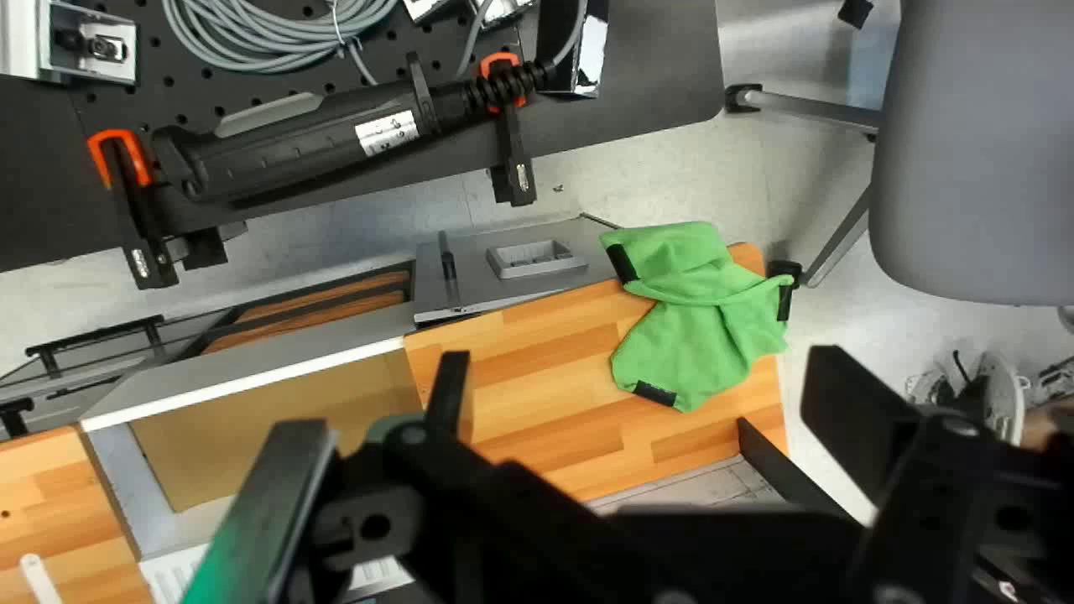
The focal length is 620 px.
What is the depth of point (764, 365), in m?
0.714
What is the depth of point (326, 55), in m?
0.467
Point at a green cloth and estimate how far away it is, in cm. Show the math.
Location: (697, 328)
Opposite edges: (698, 221), (711, 397)
Span in pixels = √((711 - 698)² + (397 - 221)²) = 176 px
Real span ≈ 19.6 cm
Depth = focal length · real span / span in pixels = 620 · 19.6 / 176 = 69.0 cm
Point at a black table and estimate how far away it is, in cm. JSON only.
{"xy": [638, 92], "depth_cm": 50.1}
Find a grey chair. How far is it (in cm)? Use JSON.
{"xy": [981, 150], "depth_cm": 71.3}
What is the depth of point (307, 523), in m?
0.092
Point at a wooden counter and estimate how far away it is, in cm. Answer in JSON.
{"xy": [537, 378], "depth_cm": 66.9}
